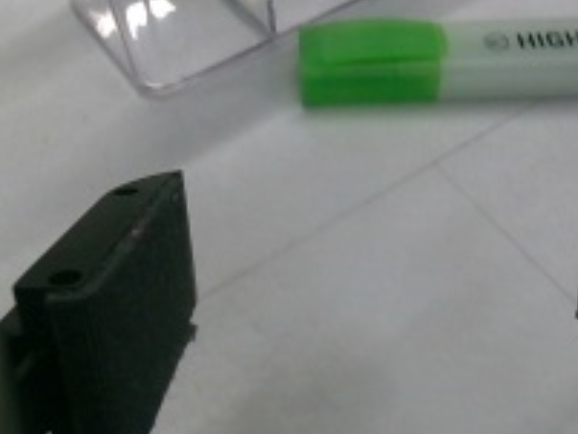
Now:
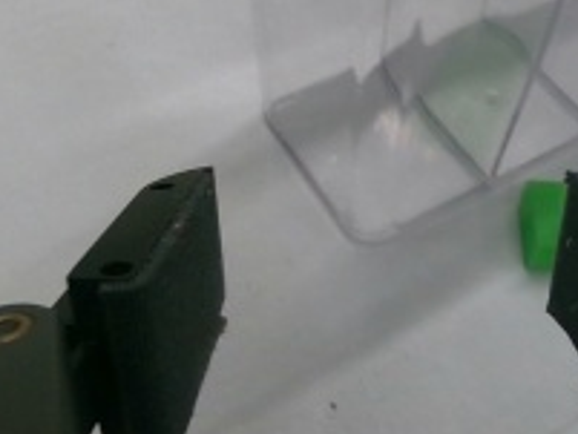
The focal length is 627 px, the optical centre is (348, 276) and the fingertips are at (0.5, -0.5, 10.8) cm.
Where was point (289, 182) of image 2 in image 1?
[91, 56]
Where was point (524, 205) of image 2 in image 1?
[301, 51]
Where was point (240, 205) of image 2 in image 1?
[44, 79]
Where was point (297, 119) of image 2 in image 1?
[101, 5]
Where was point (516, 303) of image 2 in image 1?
[295, 133]
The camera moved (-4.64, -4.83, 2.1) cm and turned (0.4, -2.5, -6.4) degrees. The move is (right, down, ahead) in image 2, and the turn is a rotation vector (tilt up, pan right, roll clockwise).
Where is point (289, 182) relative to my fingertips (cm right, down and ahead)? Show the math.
Same point in image 1: (91, 56)
Lens distortion: small
With the camera's turn undone = (91, 56) rotated by (-0.4, 2.5, 6.4) degrees = (148, 39)
Parallax in y = 39 − 182 = -143 px
Pixels from centre = 39 − 276 = -237 px
Depth = (focal length × move down − pixels from centre × move ahead) / parallax = (627 × (-4.83) − (-237) × 2.1) / (-143) = (-3028.41 − (-497.7)) / (-143) = -2530.71 / (-143) = 17.7 cm
Right of the camera = (x − centre x) × depth / focal length = (289 − 348) × 17.7 / 627 = -1.7 cm
Down from the camera = (y − centre y) × depth / focal length = (182 − 276) × 17.7 / 627 = -2.7 cm
From the fingertips = (right, down, depth) − fingertips = (-1.7, -2.7, 17.7) − (0.5, -0.5, 10.8) = (-2.2, -2.2, 6.9) cm
Between the fingers? no
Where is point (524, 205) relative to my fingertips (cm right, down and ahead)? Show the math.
Same point in image 1: (301, 51)
Lens distortion: small
With the camera's turn undone = (301, 51) rotated by (-0.4, 2.5, 6.4) degrees = (353, 54)
Parallax in x = 353 − 524 = -171 px
Pixels from centre = 353 − 348 = 5 px
Depth = (focal length × move right − pixels from centre × move ahead) / parallax = (627 × (-4.64) − 5 × 2.1) / (-171) = (-2909.28 − 10.5) / (-171) = -2919.78 / (-171) = 17.1 cm
Right of the camera = (x − centre x) × depth / focal length = (524 − 348) × 17.1 / 627 = 4.8 cm
Down from the camera = (y − centre y) × depth / focal length = (205 − 276) × 17.1 / 627 = -1.9 cm
From the fingertips = (right, down, depth) − fingertips = (4.8, -1.9, 17.1) − (0.5, -0.5, 10.8) = (4.3, -1.4, 6.3) cm
Between the fingers? no
